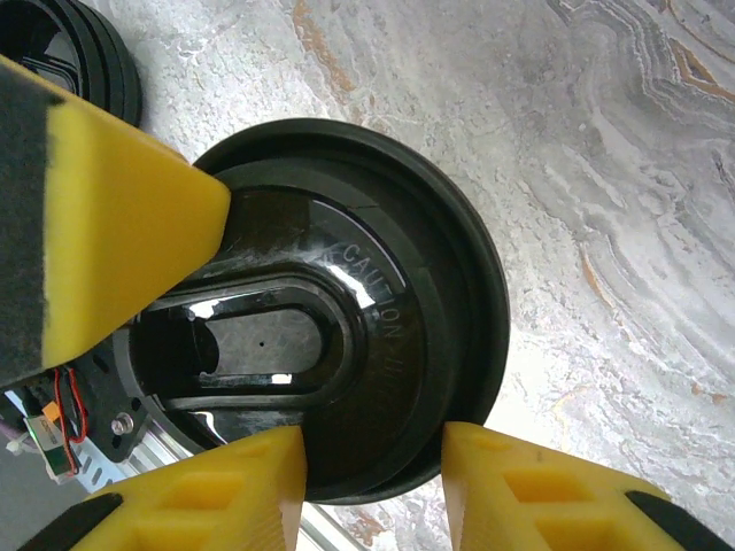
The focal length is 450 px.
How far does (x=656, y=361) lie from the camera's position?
17.5cm

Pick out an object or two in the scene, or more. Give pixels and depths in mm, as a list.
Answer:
- black lid (345, 287): 89 mm

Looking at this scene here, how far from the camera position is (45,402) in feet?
1.02

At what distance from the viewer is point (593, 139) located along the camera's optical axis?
0.565ft

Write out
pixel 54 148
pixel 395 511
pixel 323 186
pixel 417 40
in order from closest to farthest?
pixel 54 148 → pixel 323 186 → pixel 417 40 → pixel 395 511

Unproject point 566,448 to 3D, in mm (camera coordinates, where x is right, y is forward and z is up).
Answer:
(85, 192, -74)

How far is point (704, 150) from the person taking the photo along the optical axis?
0.524ft

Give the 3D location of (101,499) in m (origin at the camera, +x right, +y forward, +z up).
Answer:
(-0.038, 0.063, -0.032)

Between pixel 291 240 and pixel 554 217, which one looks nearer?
pixel 291 240

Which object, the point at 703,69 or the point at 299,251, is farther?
the point at 703,69

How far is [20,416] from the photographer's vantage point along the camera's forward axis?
1.084ft

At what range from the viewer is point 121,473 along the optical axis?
11.85 inches

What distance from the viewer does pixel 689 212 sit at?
0.16 meters

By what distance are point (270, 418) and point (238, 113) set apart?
0.18 m

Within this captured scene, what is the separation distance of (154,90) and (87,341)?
0.23 m

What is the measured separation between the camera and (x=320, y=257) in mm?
89

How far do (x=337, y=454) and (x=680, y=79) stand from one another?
6.82 inches

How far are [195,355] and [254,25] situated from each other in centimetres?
18.1
